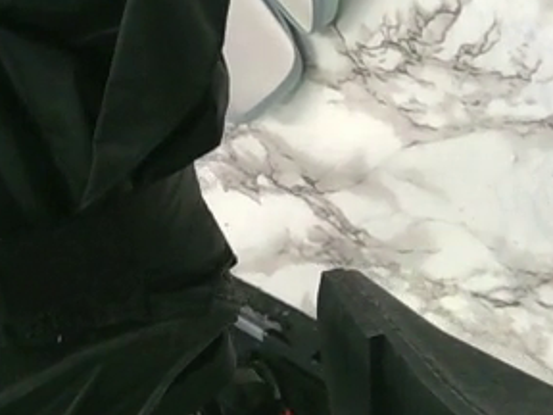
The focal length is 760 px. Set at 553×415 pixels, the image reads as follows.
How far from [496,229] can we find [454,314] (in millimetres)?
62

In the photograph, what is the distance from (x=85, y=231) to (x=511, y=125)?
0.305 metres

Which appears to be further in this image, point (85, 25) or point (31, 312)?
point (31, 312)

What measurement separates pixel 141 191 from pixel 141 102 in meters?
0.038

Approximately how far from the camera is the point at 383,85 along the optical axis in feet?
1.534

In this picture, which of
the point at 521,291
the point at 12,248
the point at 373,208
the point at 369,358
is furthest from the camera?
the point at 373,208

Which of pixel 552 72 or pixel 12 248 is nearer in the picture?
pixel 12 248

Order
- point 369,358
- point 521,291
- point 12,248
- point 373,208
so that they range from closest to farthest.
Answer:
point 369,358 → point 12,248 → point 521,291 → point 373,208

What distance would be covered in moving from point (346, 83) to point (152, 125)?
378 mm

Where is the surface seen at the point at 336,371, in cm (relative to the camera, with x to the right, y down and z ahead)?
(1.0, 2.9, 13.8)

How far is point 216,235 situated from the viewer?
198 mm

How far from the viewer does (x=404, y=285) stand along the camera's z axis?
0.484 m

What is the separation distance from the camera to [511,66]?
0.399m

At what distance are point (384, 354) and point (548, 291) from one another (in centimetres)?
32.8

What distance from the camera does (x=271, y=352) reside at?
1.964 ft

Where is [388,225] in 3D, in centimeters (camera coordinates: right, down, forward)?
(6.9, 1.1, 48.4)

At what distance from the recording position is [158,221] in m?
0.167

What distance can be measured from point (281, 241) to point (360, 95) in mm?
139

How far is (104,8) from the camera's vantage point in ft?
0.386

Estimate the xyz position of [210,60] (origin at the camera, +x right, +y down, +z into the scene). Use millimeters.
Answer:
(-11, -24, 120)

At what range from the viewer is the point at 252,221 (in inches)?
23.42

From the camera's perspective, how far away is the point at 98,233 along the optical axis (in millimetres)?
153

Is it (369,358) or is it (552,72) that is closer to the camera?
(369,358)
